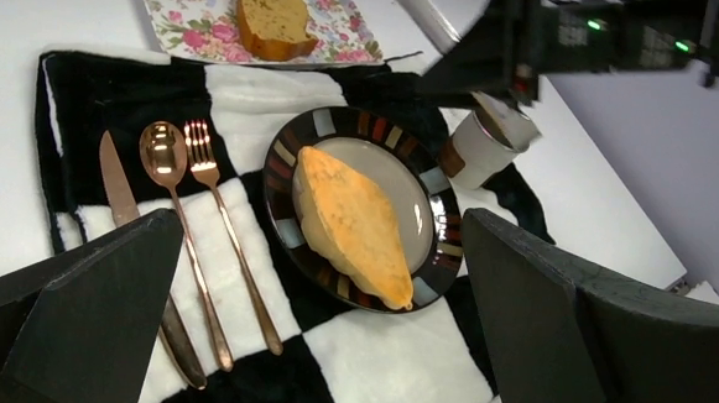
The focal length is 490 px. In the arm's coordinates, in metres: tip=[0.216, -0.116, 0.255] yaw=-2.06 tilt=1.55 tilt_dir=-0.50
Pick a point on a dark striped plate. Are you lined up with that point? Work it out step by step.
Dark striped plate: at (371, 145)
Where the gripper would land if it went straight down: (169, 385)
Gap right in the image ≈ 0.162 m
Gap up in the image ≈ 0.259 m
Image right, in the arm's axes = (cos(yaw), sin(yaw)) = (cos(-2.06), sin(-2.06)) = (-0.470, -0.883)
Image up, in the arm's axes = (-sin(yaw), cos(yaw)) = (0.883, -0.470)
Move = gap right · image right + gap up · image up = 0.162 · (-0.470, -0.883) + 0.259 · (0.883, -0.470) = (0.153, -0.265) m
Target = tip + move = (0.216, -0.116) + (0.153, -0.265) = (0.369, -0.381) m
Length of the move = √(0.153² + (-0.265)²) = 0.306 m
Lined up (within 0.02 m)? 0.306 ≥ 0.02, so no
